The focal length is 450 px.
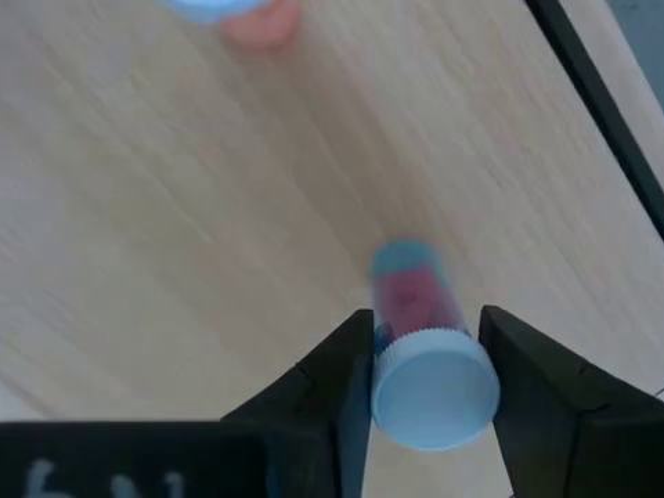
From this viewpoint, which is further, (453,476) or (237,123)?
(453,476)

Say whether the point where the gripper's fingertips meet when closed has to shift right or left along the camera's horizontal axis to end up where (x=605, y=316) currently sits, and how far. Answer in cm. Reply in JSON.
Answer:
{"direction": "right", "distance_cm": 7.6}

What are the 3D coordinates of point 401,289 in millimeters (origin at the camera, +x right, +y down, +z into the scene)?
(18, 10, 113)

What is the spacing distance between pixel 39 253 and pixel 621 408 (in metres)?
0.154

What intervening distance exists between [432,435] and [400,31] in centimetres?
10.5

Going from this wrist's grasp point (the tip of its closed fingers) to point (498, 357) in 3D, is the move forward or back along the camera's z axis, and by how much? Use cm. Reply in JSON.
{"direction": "back", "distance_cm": 2.2}

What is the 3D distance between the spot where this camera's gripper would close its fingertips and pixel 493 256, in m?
0.051

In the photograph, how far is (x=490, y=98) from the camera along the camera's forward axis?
13.0cm

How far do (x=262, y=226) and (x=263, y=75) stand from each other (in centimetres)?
4.3

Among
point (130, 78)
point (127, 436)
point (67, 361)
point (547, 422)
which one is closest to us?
point (127, 436)

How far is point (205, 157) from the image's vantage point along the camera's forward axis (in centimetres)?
13.4

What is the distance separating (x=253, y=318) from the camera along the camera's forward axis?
149 millimetres

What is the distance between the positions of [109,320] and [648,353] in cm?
19.0

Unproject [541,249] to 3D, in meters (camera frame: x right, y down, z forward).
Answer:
(0.070, 0.000, 0.144)

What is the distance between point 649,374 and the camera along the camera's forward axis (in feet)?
0.523

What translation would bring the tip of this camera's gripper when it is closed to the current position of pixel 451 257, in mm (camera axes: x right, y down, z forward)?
(17, -16, 36)

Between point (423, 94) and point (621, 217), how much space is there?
80mm

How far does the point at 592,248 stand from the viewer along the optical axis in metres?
0.144

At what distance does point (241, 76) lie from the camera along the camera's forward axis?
12.8 centimetres

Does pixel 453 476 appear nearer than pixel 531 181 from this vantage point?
No

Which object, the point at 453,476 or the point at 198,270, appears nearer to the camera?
the point at 198,270

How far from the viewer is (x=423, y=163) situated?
0.135 metres

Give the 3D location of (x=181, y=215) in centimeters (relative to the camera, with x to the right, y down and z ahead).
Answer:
(-4.4, -1.0, 13.9)

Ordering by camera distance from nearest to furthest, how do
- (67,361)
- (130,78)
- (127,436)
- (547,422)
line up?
(127,436), (547,422), (130,78), (67,361)

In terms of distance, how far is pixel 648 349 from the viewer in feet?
0.513

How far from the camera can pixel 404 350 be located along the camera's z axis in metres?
0.084

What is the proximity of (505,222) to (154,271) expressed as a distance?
0.112 m
